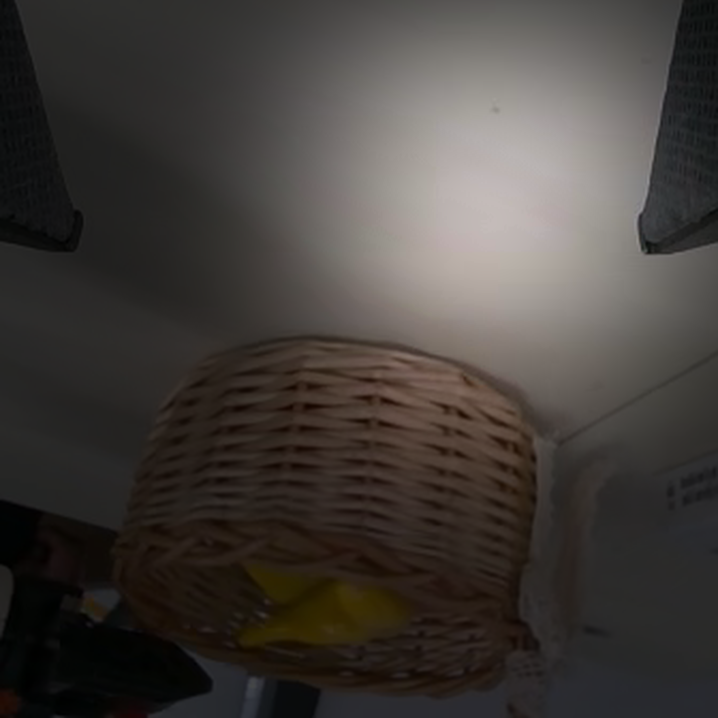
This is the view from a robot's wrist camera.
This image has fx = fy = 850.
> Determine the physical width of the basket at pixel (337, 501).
Approx. 17.7 centimetres.
